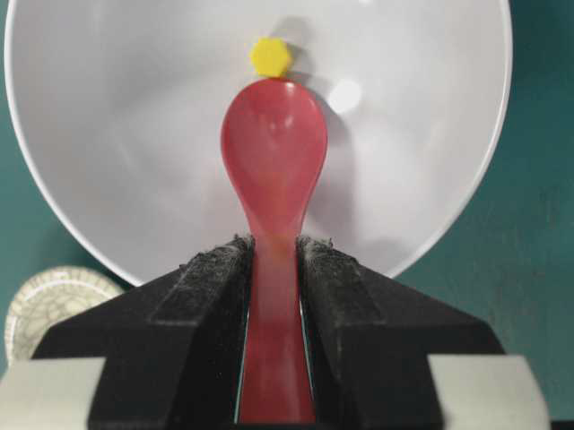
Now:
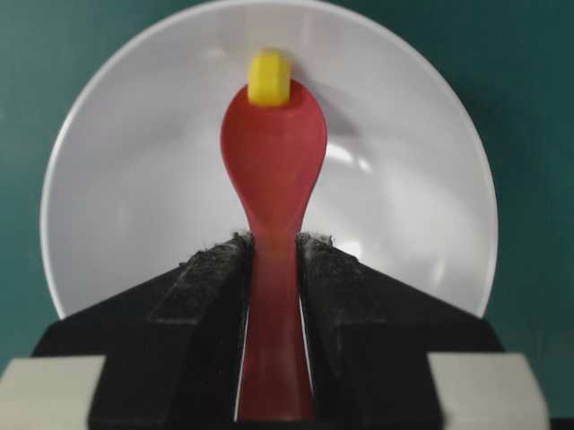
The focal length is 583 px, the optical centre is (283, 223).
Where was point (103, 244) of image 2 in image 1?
[79, 89]
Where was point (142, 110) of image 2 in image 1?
out of view
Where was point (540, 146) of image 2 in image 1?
out of view
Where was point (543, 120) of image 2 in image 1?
out of view
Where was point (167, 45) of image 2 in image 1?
out of view
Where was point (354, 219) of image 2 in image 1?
[358, 64]
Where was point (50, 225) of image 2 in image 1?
[15, 62]
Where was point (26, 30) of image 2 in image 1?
out of view
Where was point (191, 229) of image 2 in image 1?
[178, 78]
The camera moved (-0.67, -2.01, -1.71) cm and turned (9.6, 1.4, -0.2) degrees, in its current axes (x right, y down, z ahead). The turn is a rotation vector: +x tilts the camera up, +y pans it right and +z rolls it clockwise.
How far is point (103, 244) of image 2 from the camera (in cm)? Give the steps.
In image 1: (79, 89)
Lens distortion: small
Corrected for the turn = (79, 89) rotated by (-9.6, -1.4, 0.2) degrees = (68, 187)
Disparity in y = 187 - 244 = -57 px
Pixels from centre = 187 - 223 = -36 px
Depth = (focal length × move down - pixels from centre × move ahead) / disparity = (583 × (-2.01) - (-36) × (-1.71)) / (-57) = (-1171.83 - 61.56) / (-57) = -1233.39 / (-57) = 21.6 cm
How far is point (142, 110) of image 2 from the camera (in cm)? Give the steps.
In image 1: out of view, so can't triangulate
Depth ≈ 21.0 cm
